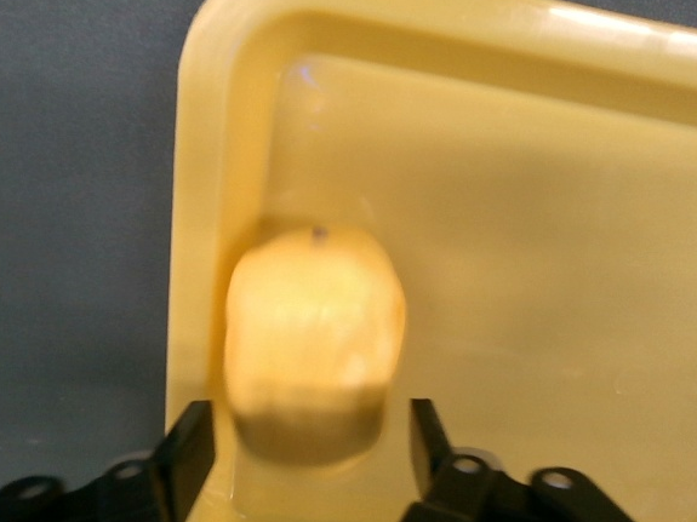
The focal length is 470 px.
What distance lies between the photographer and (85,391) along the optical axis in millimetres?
197

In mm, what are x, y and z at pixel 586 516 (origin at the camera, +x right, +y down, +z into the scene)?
(47, 51, 93)

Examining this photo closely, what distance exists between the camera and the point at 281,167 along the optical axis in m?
0.160

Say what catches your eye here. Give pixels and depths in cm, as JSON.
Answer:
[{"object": "flat orange-yellow tray", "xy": [532, 210], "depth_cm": 17.1}, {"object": "matte yellow-tan potato", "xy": [313, 345], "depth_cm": 13.5}]

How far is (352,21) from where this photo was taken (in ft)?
0.437

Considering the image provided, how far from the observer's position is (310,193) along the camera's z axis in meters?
0.164

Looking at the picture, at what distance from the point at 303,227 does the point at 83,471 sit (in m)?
0.160

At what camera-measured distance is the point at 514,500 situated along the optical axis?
0.107 m

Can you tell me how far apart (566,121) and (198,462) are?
0.533 feet

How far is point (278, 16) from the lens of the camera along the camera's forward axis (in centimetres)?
12.9

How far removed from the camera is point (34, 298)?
17.9 cm

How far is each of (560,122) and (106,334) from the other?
188 mm

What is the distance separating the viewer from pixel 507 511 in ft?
0.339

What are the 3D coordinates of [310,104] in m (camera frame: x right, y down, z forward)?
(-0.012, -0.051, 0.153)

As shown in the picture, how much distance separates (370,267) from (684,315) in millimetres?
141

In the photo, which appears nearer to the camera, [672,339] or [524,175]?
[524,175]

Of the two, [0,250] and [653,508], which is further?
[653,508]
